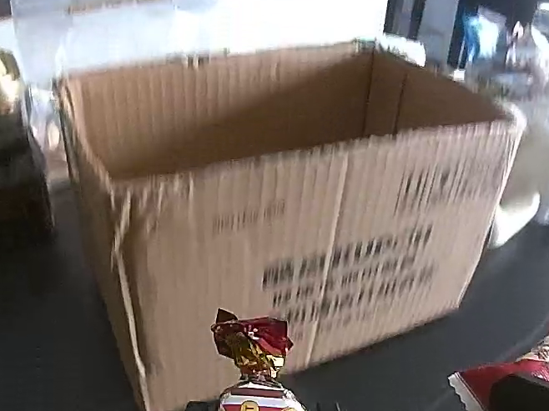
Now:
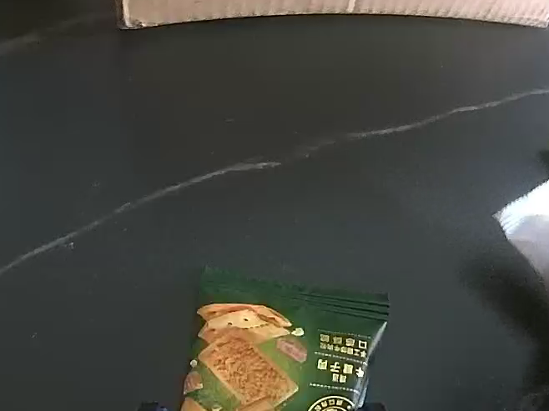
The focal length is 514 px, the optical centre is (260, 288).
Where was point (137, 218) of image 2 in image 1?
out of view
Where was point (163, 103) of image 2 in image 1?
out of view
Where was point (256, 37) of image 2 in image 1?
hidden
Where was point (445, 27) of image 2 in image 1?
[377, 346]
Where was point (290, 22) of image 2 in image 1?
hidden
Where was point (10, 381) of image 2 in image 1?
out of view
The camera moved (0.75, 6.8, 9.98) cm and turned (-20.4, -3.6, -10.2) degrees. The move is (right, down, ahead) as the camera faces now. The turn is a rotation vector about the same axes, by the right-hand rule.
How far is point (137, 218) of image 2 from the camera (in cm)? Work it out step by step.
Match in image 1: out of view, so can't triangulate
Estimated depth ≈ 15.7 cm
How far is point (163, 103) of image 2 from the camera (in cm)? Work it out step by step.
Match in image 1: out of view, so can't triangulate
Estimated depth ≈ 18.0 cm
